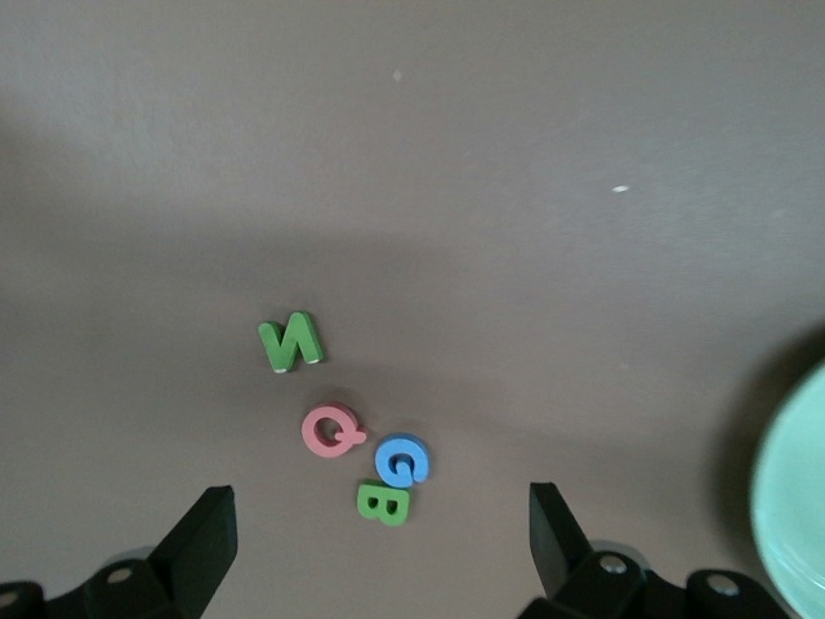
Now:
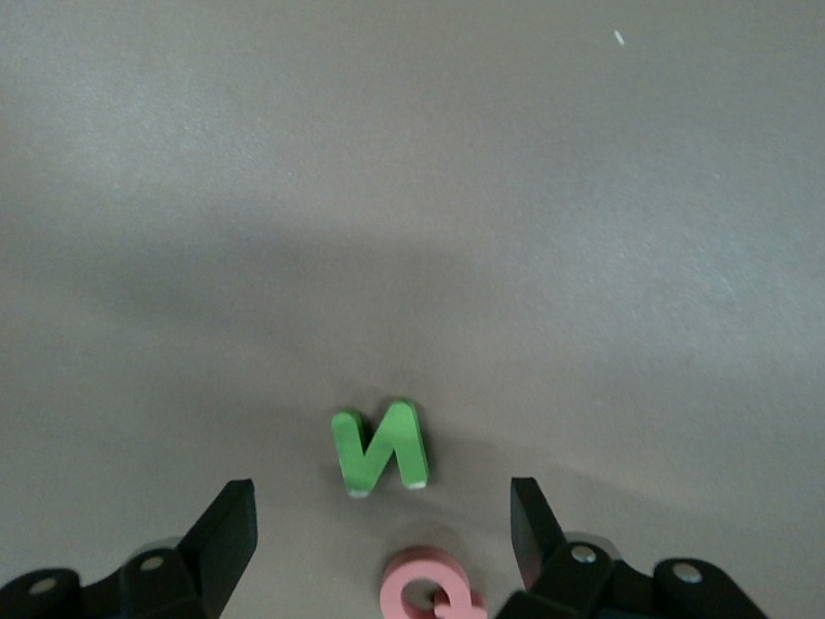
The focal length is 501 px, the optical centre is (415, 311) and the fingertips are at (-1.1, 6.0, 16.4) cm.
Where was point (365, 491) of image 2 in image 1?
[284, 369]
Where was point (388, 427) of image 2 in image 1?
[291, 328]
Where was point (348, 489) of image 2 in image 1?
[274, 369]
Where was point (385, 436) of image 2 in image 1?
[291, 333]
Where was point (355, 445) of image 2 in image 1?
[274, 341]
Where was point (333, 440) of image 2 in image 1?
[260, 340]
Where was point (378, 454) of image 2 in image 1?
[288, 345]
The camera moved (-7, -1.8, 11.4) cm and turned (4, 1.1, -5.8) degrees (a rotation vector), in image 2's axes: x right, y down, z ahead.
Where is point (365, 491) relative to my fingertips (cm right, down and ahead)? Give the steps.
In image 1: (284, 369)
Lens distortion: small
With the camera's turn undone = (284, 369) rotated by (-4, -1.1, 5.8) degrees = (265, 391)
Shift in x = 265 - 365 = -100 px
Pixels from centre = 265 - 415 = -150 px
Depth = (focal length * move right - pixels from centre * move ahead) / shift = (501 * (-7) - (-150) * 11.4) / (-100) = (-3507 - (-1710)) / (-100) = -1797 / (-100) = 18.0 cm
Right of the camera = (x - centre x) * depth / focal length = (365 - 415) * 18.0 / 501 = -1.8 cm
Down from the camera = (y - centre y) * depth / focal length = (491 - 311) * 18.0 / 501 = 6.5 cm
From the fingertips = (right, down, depth) - fingertips = (-1.8, 6.5, 18.0) - (-1.1, 6.0, 16.4) = (-0.7, 0.5, 1.6) cm
Between the fingers? no
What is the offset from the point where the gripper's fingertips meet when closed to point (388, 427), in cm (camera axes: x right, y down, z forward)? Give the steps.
In image 1: (291, 328)
Lens distortion: small
With the camera's turn undone = (291, 328) rotated by (-4, -1.1, 5.8) degrees = (277, 350)
Shift in x = 277 - 388 = -111 px
Pixels from centre = 277 - 415 = -138 px
Depth = (focal length * move right - pixels from centre * move ahead) / shift = (501 * (-7) - (-138) * 11.4) / (-111) = (-3507 - (-1573.2)) / (-111) = -1933.8 / (-111) = 17.4 cm
Right of the camera = (x - centre x) * depth / focal length = (388 - 415) * 17.4 / 501 = -0.9 cm
Down from the camera = (y - centre y) * depth / focal length = (427 - 311) * 17.4 / 501 = 4.0 cm
From the fingertips = (right, down, depth) - fingertips = (-0.9, 4.0, 17.4) - (-1.1, 6.0, 16.4) = (0.2, -2.0, 1.0) cm
Between the fingers? maybe
